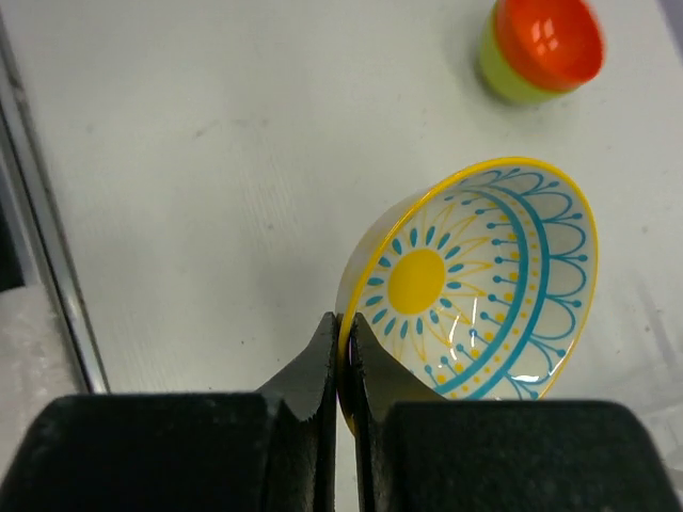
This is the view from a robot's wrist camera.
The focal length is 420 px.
Which has more distance from the camera: pixel column 359, row 82 or the pale yellow bowl @ column 480, row 283? Format: JSON
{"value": "pixel column 359, row 82"}
